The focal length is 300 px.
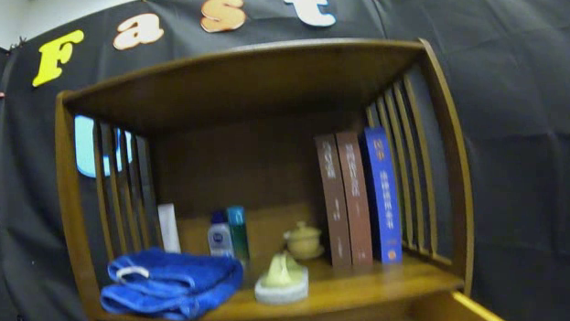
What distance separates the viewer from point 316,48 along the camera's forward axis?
1.220 ft

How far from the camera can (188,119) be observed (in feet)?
1.997

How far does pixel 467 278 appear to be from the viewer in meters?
0.322

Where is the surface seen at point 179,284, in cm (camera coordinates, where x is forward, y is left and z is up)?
(34.8, 14.0, -18.7)

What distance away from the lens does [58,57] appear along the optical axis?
107.3cm

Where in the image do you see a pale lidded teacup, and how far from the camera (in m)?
[304, 240], 0.567 m

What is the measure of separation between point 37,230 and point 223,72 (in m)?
1.151

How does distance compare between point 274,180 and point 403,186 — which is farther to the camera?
point 274,180

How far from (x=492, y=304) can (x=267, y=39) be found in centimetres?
139.9

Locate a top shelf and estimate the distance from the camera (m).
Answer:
(243, 77), 0.443 m

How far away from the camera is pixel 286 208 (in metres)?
0.677

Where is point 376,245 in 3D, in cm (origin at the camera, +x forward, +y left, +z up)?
(50.6, -17.0, -16.8)

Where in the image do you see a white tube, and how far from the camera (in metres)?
(168, 228), 0.585 metres

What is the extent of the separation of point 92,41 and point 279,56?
1243mm

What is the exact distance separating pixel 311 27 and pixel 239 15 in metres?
0.317

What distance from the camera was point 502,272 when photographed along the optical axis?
27.89 inches

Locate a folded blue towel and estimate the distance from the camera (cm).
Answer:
(170, 283), 35.3 cm

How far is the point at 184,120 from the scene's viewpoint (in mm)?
610

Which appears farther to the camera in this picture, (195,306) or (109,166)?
(109,166)

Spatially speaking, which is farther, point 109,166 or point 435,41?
point 435,41

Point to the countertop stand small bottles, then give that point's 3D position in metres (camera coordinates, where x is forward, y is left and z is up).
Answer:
(222,234), at (0.608, 0.132, -0.178)

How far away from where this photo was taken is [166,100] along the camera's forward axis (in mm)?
471
